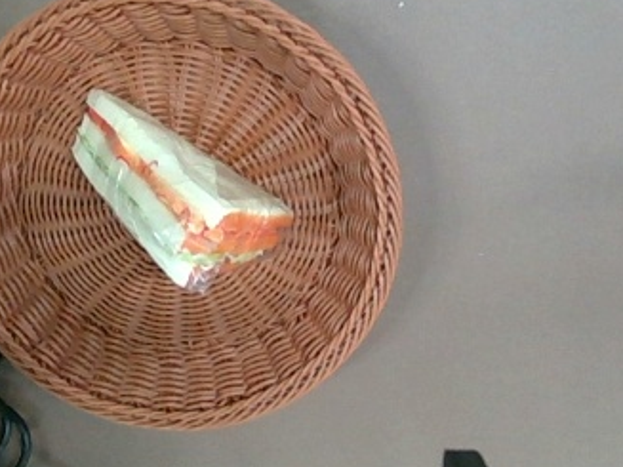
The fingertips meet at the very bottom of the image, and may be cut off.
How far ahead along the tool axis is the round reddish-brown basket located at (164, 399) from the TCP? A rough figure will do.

33 cm.

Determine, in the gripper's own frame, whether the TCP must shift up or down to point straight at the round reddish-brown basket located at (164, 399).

Down.

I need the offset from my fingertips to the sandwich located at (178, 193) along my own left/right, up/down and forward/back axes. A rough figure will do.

Left 4 cm, up 3 cm, forward 25 cm.

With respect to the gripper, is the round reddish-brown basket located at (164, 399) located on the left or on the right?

Left.

